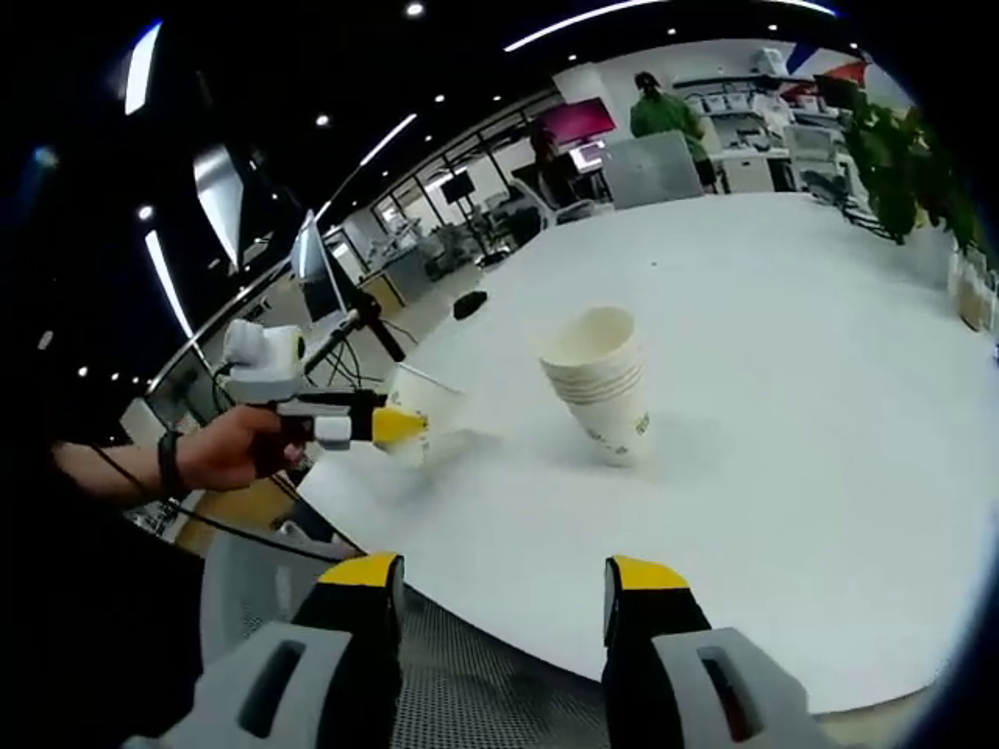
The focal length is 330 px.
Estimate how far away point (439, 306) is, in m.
3.747
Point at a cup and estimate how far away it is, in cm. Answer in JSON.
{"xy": [618, 414], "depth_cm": 22.1}
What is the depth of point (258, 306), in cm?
449.0
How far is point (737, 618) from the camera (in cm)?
12.6
